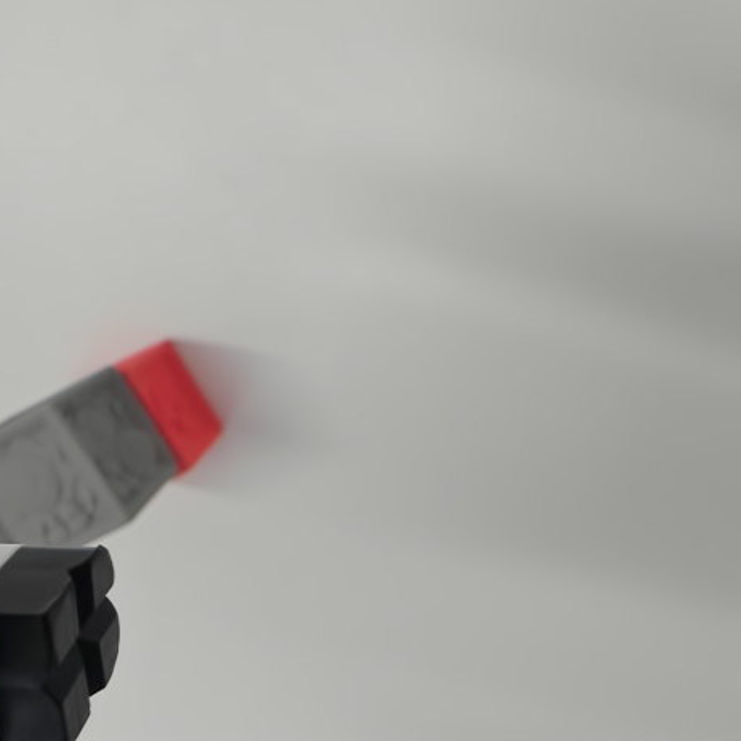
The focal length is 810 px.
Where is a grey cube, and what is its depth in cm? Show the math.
Location: (53, 477)
Edge pixels: (23, 411), (99, 535)
Span in pixels = sqrt((99 - 23)^2 + (535 - 411)^2) = 145 px
Real span: about 5.4 cm
Distance = focal length * real span / span in pixels = 810 * 5.4 / 145 = 30.2 cm
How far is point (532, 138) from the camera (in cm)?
37.1
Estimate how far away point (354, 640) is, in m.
0.44
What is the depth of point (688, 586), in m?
0.43
